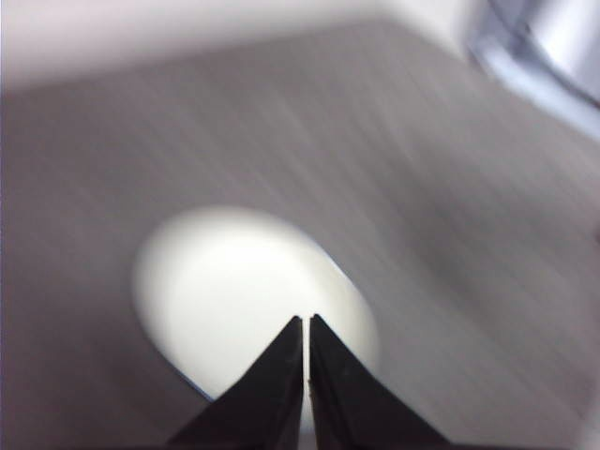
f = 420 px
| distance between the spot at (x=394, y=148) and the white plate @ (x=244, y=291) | 14.5 in |
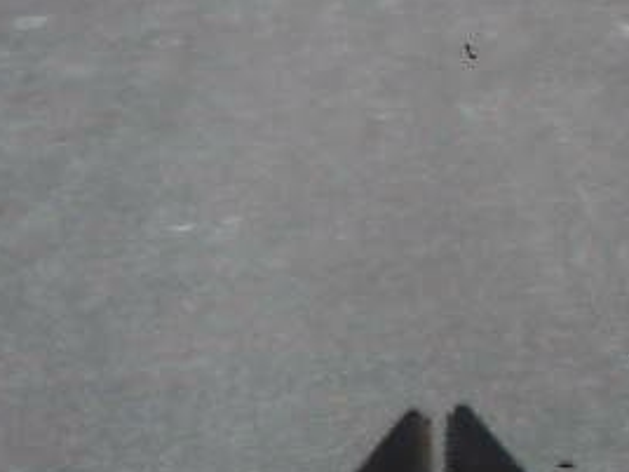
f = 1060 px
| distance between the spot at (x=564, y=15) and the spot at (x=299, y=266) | 8.7 in |
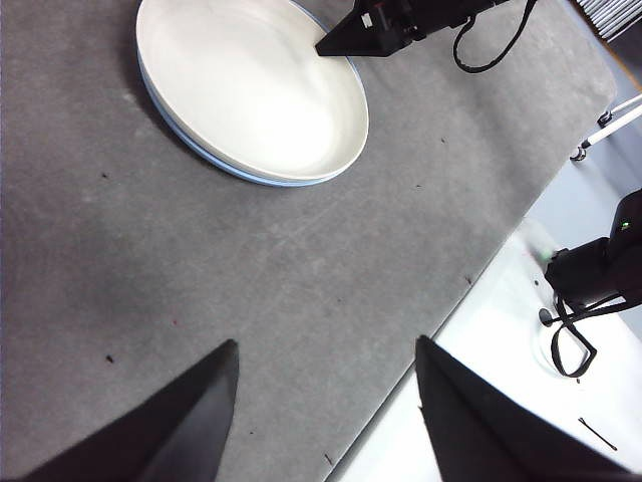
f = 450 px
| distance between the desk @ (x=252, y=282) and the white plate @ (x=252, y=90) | 6.7 in |
